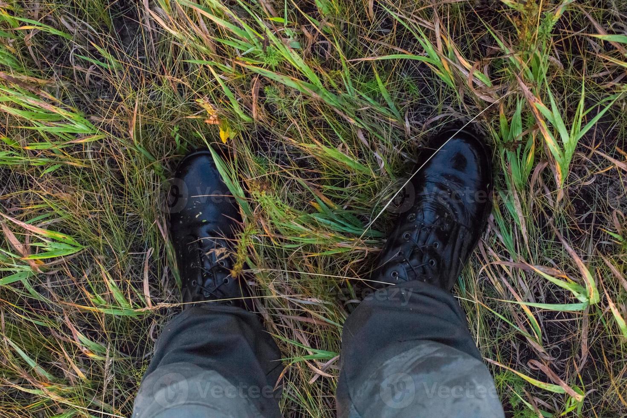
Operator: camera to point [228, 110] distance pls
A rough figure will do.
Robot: Around 53 cm.
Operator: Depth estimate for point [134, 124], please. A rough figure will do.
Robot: Around 53 cm.
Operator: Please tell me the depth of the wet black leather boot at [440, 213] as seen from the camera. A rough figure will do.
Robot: Around 56 cm.
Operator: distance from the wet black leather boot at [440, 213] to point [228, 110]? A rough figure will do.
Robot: Around 29 cm.
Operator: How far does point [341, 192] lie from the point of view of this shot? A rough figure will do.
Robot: Around 55 cm.
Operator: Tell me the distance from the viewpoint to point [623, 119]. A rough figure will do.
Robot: Around 51 cm.
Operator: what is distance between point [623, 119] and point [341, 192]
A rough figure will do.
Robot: Around 34 cm.
